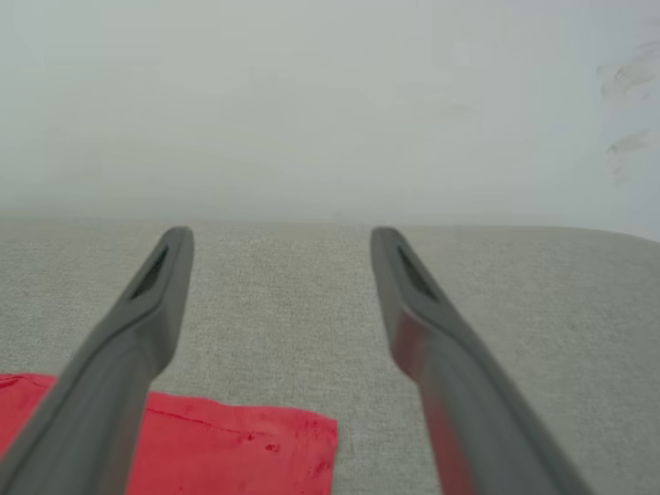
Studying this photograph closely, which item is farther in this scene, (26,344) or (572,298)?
(572,298)

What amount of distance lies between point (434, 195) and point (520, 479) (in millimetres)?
583

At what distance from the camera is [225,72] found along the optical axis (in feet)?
1.74

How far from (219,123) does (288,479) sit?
1.485 ft

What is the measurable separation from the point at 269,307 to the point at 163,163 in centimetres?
35.9

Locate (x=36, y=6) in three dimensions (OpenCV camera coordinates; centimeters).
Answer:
(-36.0, -29.6, 48.4)

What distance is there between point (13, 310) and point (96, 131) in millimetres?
334

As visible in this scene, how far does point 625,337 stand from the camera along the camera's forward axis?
33.8 cm

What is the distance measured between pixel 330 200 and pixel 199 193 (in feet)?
0.62

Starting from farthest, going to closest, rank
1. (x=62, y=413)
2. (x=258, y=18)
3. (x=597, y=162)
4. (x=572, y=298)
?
(x=597, y=162) > (x=258, y=18) > (x=572, y=298) > (x=62, y=413)

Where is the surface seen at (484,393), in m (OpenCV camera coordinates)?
(0.023, 0.022, 0.072)

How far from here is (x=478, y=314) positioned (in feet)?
1.13

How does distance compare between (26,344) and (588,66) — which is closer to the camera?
(26,344)

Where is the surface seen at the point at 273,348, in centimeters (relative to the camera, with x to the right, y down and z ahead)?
(-3.9, 6.8, 30.8)

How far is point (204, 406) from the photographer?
265 mm

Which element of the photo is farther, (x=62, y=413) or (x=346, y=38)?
(x=346, y=38)

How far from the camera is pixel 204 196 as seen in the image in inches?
24.76

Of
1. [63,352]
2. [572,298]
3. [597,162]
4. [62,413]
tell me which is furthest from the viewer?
[597,162]

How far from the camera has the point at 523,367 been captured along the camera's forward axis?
30.9cm

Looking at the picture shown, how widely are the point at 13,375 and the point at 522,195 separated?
1.962ft

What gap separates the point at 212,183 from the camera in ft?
2.02

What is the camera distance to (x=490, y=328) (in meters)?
0.34

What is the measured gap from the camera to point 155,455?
0.24m
